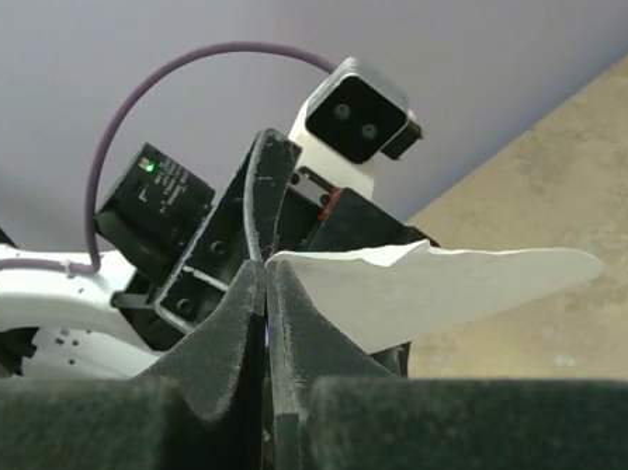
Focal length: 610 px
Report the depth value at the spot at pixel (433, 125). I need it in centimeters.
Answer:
roughly 85.0 cm
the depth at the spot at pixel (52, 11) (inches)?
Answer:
roughly 25.5 in
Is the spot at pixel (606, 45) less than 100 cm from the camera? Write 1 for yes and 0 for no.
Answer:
1
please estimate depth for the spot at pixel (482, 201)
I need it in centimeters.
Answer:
roughly 82.0 cm
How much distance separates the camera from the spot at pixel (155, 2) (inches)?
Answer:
roughly 26.5 in
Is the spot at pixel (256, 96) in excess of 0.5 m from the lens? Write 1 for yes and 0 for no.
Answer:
1
